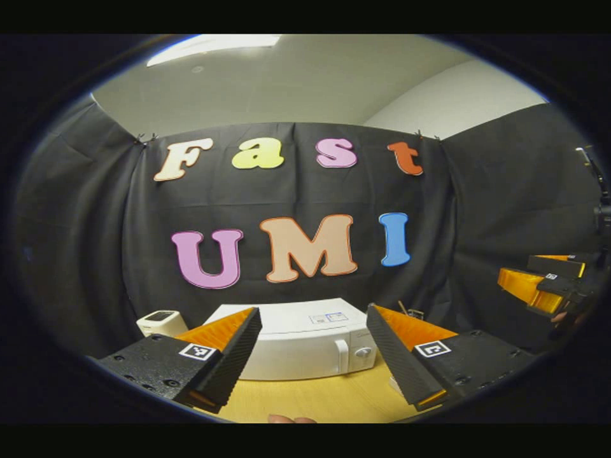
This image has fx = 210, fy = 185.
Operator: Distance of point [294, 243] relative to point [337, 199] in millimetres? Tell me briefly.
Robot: Roughly 238 millimetres.
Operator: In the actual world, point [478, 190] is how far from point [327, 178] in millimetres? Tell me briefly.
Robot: Roughly 712 millimetres.
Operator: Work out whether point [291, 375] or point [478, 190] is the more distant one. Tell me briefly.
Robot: That would be point [478, 190].
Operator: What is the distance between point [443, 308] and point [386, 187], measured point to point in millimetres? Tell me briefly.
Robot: It comes to 612 millimetres.
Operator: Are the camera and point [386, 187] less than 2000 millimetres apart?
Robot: yep
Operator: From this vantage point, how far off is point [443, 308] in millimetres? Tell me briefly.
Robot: 622 millimetres or so.
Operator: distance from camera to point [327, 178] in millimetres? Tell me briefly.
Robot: Maybe 729 millimetres.
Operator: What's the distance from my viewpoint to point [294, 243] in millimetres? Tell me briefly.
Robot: Looks like 705 millimetres.
